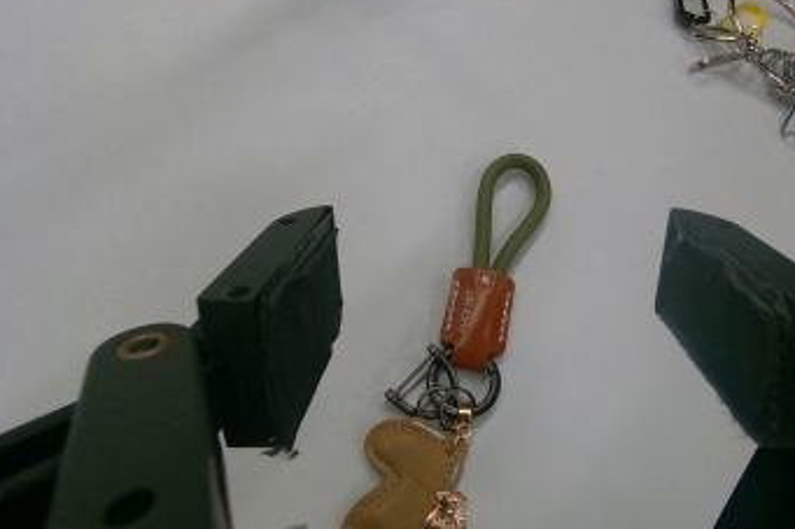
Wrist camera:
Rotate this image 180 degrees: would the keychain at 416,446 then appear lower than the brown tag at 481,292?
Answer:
no
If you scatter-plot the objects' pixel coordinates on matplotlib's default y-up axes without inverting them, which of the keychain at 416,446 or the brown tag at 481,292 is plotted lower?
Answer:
the brown tag
